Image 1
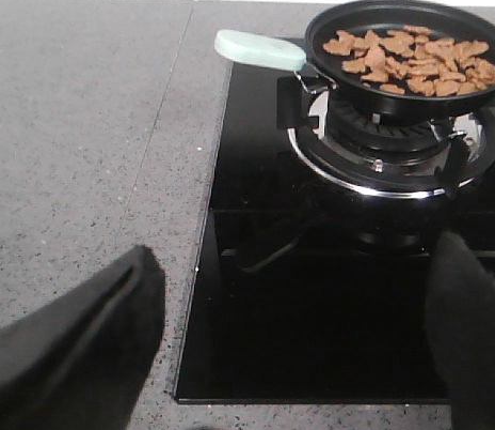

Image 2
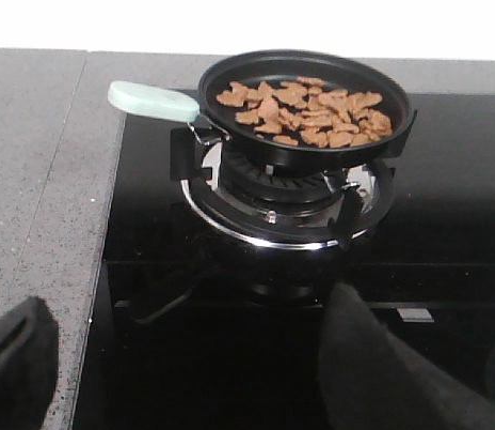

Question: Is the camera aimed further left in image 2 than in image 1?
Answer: no

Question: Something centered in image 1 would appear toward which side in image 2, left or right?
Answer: left

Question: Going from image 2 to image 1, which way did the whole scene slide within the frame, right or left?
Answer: right

